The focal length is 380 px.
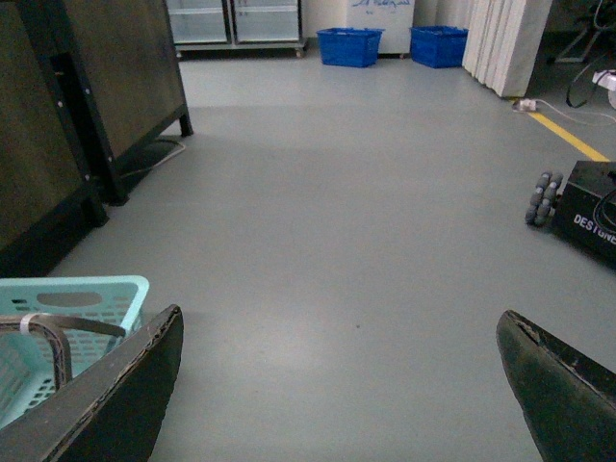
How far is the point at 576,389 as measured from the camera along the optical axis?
0.07 m

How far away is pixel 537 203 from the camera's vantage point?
3.561 feet

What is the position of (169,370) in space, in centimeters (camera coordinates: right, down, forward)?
(-3.2, 3.1, 8.9)

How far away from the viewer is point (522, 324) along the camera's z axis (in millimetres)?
90

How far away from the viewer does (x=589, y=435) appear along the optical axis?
71 mm

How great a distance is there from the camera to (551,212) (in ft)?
3.59

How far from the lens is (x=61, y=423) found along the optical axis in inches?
2.39

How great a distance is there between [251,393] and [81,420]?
640 millimetres

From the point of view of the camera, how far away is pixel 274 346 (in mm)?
731

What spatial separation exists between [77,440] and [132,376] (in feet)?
0.05

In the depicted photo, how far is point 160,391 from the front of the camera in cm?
8.5

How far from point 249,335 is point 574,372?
28.42 inches

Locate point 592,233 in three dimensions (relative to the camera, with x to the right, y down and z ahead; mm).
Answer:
(697, -6, 931)

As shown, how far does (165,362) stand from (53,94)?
1.12 metres

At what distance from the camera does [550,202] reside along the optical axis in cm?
106.4

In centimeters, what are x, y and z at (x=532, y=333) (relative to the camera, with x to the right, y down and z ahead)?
(5.1, 2.2, 8.6)
